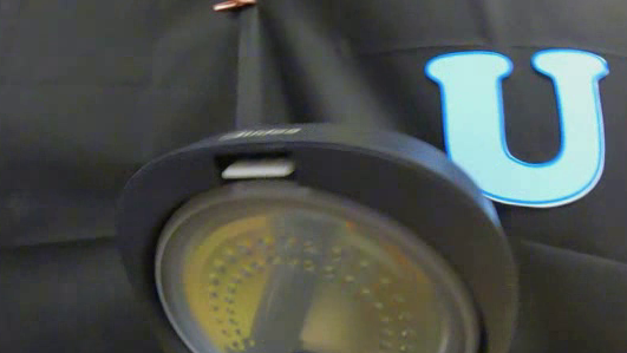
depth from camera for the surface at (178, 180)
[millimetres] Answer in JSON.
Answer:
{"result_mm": 168}
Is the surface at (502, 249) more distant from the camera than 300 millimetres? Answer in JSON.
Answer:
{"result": false}
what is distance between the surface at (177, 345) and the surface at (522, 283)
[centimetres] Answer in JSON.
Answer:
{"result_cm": 59.8}
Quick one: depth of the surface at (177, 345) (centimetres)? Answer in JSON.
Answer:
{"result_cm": 24.8}
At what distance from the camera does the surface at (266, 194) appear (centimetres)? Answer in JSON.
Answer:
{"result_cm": 16.3}
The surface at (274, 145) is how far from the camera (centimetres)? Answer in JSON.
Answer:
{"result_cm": 14.8}
